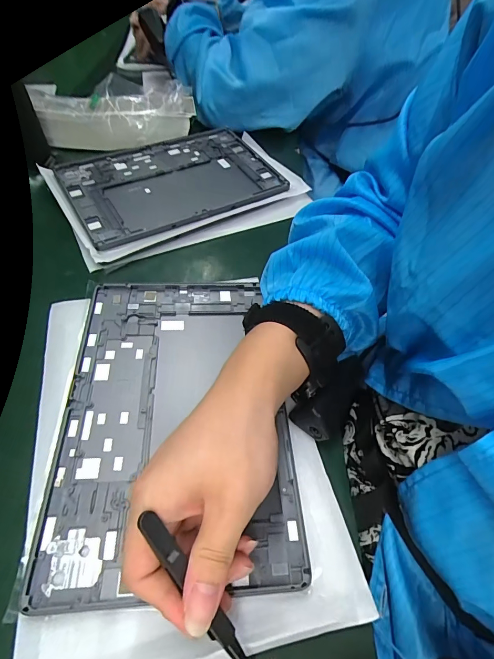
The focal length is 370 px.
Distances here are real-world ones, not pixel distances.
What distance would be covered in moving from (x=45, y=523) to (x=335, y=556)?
0.607ft

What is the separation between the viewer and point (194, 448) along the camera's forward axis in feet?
0.63

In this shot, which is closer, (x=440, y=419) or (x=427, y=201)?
(x=427, y=201)

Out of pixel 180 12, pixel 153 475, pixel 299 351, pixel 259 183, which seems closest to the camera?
pixel 153 475

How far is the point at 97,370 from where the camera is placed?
0.31 metres

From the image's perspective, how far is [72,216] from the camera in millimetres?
417

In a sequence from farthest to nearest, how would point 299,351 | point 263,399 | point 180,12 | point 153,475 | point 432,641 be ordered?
point 180,12 > point 432,641 > point 299,351 > point 263,399 > point 153,475

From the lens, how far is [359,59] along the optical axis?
22.02 inches

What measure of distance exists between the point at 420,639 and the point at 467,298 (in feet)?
0.87

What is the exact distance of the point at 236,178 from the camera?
498 mm

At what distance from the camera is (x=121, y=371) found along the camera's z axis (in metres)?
0.31

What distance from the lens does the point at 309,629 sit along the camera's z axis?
210mm

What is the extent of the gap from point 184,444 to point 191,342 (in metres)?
0.15

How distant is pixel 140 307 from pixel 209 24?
1.799 feet

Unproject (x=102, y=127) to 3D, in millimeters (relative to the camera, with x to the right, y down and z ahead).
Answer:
(-202, -282, 519)

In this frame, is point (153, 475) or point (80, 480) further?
point (80, 480)

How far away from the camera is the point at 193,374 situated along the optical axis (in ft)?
1.02

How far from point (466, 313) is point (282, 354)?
0.10 meters

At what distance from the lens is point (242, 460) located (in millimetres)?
192

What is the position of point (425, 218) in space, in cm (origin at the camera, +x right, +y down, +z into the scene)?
(10.0, -6.2, 20.8)

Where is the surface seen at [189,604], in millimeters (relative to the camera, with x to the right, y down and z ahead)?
(-27, 127, 171)

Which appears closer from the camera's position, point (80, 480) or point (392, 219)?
point (80, 480)

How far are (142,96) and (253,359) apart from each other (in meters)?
0.52
